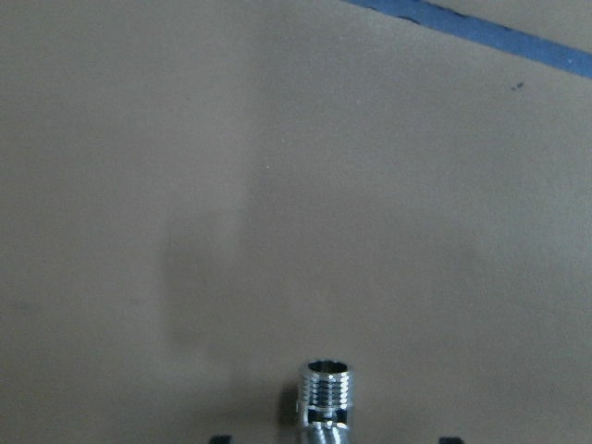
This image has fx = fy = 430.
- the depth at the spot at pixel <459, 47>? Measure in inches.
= 7.1
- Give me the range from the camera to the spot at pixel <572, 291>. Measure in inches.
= 7.2
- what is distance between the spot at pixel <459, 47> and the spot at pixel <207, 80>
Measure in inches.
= 4.2
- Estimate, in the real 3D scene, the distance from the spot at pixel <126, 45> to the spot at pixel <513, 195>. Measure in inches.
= 7.0
